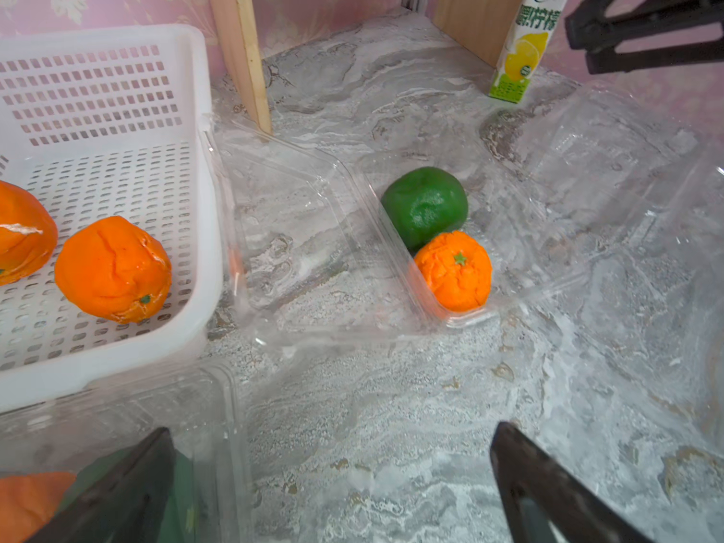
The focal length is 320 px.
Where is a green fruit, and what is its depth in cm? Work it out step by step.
Pixel: (426, 204)
Endpoints: (392, 223), (461, 184)
Apparent span = sqrt((461 - 392)^2 + (223 - 184)^2) = 79 px
Real span: about 6.5 cm
Distance from the camera = focal length * real span / apparent span = 320 * 6.5 / 79 = 26.3 cm
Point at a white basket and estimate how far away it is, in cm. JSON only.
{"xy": [67, 114], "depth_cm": 35.6}
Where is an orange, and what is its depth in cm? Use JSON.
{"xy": [112, 268], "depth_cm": 21.8}
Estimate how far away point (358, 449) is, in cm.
21.9
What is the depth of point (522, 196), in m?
0.354
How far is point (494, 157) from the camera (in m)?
0.391
